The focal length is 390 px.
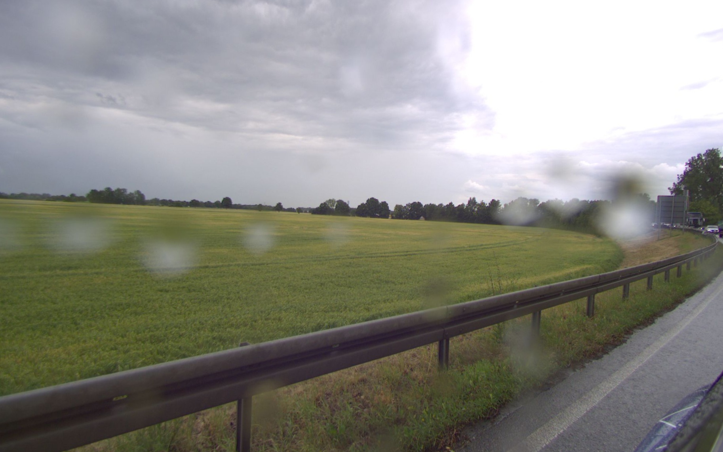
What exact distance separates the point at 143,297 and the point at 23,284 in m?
5.06

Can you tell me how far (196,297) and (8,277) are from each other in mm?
8128

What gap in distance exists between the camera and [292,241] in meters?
39.7

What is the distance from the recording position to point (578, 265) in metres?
27.7

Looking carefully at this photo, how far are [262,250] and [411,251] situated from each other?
12.0 metres

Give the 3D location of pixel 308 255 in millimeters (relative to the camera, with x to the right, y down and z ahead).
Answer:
(-3590, 1957, 26666)

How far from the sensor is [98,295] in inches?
479

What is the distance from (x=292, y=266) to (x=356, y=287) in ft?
20.6

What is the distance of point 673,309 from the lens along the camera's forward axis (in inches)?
290

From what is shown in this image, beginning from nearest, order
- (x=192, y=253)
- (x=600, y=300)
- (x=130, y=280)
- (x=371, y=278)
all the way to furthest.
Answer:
(x=600, y=300) < (x=130, y=280) < (x=371, y=278) < (x=192, y=253)

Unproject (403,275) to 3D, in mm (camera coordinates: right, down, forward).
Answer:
(2050, 2359, 19356)

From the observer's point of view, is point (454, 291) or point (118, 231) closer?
point (454, 291)

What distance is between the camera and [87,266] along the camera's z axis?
1783cm

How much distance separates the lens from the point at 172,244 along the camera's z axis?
3047 cm

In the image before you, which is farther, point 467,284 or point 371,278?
point 371,278

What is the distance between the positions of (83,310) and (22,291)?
159 inches

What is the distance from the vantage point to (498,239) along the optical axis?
6209cm

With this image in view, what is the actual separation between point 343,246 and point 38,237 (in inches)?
945

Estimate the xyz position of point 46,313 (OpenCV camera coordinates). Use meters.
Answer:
(-7.92, 2.10, 9.75)

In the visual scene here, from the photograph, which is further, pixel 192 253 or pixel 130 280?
pixel 192 253

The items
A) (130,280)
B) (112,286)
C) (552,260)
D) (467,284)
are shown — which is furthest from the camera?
(552,260)

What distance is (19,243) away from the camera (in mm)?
25323

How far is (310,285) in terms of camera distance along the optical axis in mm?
15509
